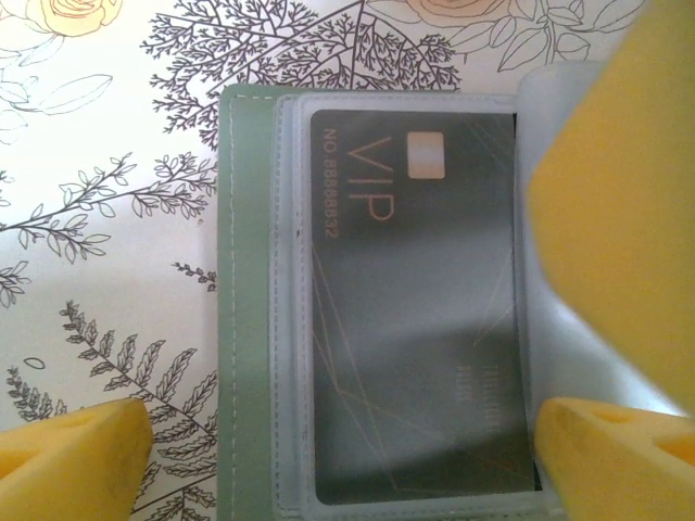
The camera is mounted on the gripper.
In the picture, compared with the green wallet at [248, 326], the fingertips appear lower.
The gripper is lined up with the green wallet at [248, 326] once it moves 25 mm to the left and 17 mm up.
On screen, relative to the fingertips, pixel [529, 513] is lower.
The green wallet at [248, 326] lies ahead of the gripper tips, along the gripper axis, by 10 mm.
